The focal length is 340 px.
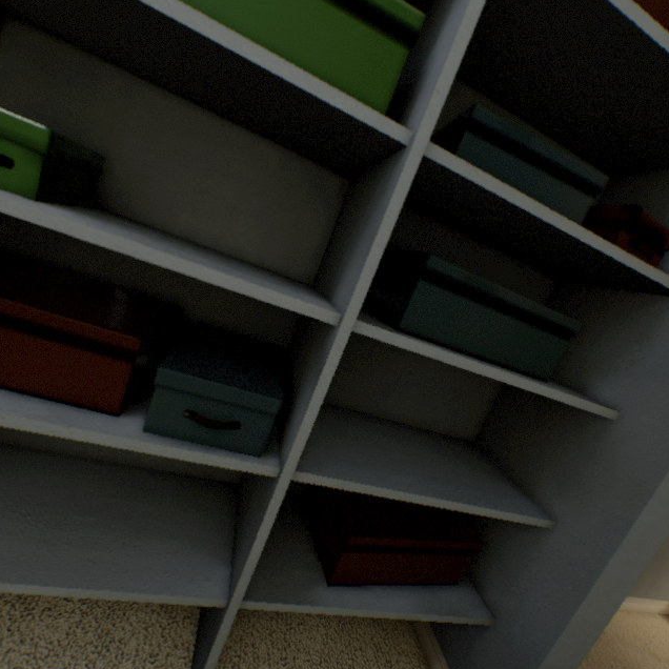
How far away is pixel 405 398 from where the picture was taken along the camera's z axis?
3.33 ft

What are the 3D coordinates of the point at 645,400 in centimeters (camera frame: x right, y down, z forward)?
(66, 14, 71)

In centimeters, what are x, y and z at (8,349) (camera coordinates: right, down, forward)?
(-50, 2, 52)

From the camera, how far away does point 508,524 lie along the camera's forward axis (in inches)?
35.9

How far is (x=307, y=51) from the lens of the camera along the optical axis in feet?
1.53

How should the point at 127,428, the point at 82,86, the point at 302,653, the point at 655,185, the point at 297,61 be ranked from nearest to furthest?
the point at 297,61 < the point at 127,428 < the point at 82,86 < the point at 655,185 < the point at 302,653

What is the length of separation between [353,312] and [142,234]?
0.38 m

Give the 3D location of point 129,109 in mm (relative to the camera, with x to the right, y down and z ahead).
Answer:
(-416, -456, 684)

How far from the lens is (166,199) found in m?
0.74

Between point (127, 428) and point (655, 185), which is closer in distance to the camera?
point (127, 428)

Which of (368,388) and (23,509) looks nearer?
(23,509)

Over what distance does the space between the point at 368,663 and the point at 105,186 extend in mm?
1394

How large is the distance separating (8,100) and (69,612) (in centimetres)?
113

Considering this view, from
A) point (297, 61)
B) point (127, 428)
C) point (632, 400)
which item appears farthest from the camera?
point (632, 400)

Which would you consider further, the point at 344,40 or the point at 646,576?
the point at 646,576

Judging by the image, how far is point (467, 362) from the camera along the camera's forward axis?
2.06 ft

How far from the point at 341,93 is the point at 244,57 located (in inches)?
5.1

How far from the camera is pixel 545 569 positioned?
2.60 ft

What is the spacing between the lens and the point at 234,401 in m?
0.57

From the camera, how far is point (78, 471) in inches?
32.0

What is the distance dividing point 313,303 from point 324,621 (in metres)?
1.03

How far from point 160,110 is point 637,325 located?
3.75ft

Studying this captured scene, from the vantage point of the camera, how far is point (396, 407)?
102cm
